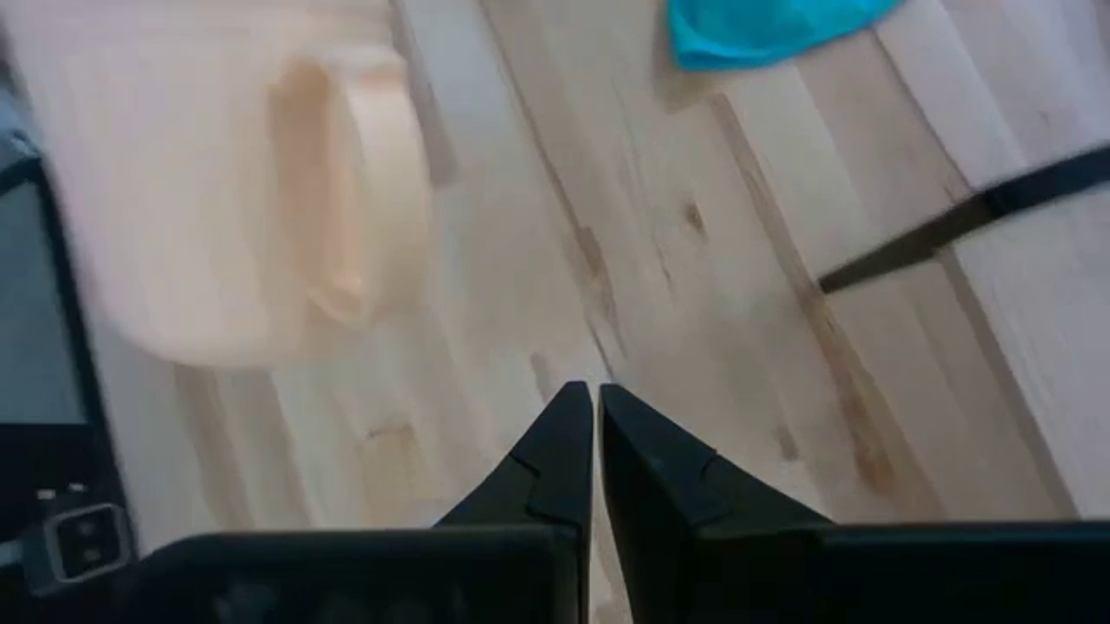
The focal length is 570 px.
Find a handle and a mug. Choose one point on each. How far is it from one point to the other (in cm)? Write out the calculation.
Handle: pixel (375, 269), depth: about 11.4 cm
Mug: pixel (226, 115), depth: about 11.8 cm
Gap in the image plane: about 4.7 cm
Depth gap = 11.8 - 11.4 = 0.4 cm
Distance = sqrt(gap in the image plane^2 + depth gap^2) = sqrt(4.7^2 + 0.4^2) = 4.7 cm
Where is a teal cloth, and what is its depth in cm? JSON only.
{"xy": [731, 33], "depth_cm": 34.3}
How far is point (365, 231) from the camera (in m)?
0.109
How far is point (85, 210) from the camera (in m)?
0.127
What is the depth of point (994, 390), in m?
0.307
